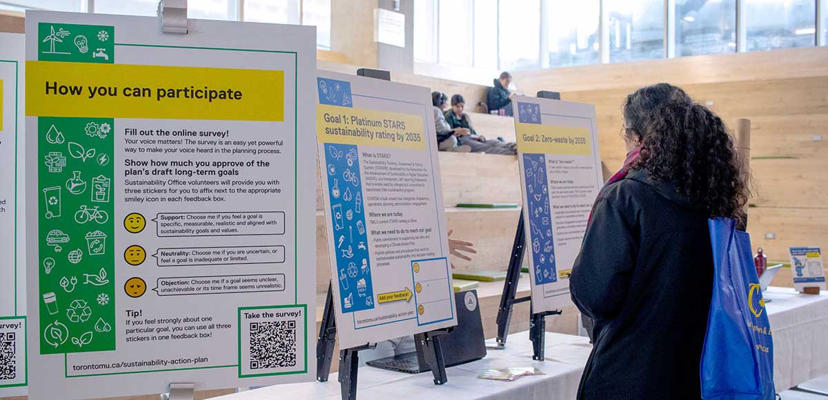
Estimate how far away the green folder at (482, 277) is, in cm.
511.3
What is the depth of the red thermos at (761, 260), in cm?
391.4
